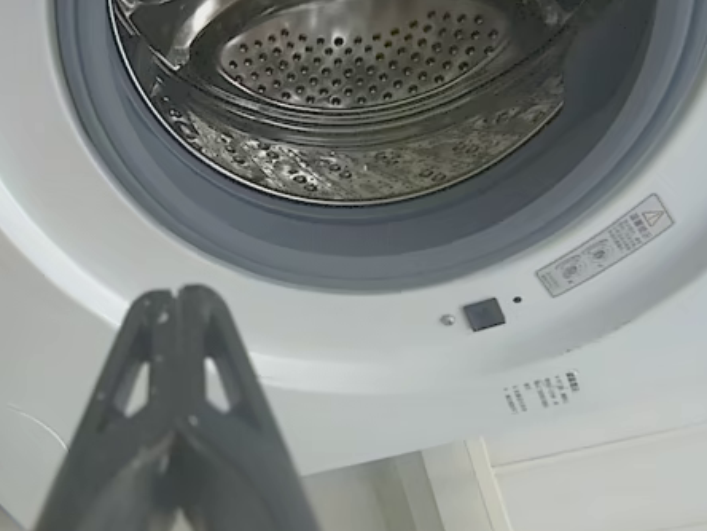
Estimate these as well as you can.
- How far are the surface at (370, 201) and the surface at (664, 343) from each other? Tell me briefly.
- About 8.0 inches, straight-line.
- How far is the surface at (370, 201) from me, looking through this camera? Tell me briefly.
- The surface at (370, 201) sits about 21.2 inches away.
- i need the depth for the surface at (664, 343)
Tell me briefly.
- 21.0 inches from the camera.
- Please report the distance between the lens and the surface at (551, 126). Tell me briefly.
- 19.3 inches from the camera.
